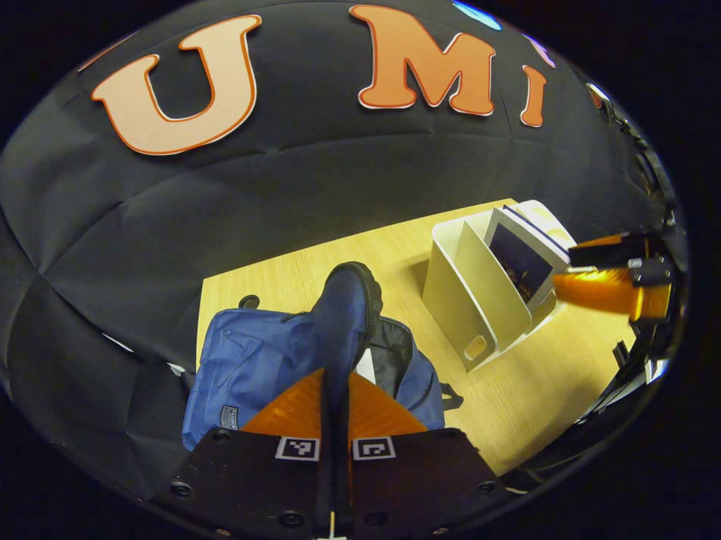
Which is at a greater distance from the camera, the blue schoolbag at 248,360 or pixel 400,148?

Pixel 400,148.

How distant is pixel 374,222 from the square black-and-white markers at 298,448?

64.8 cm.

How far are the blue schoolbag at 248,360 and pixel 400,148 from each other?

56.5 cm.

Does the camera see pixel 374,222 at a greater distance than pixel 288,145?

Yes.

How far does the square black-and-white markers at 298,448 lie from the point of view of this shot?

5.8 cm.

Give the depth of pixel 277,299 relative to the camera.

56.9 cm.

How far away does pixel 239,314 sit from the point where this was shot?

37.8 cm.

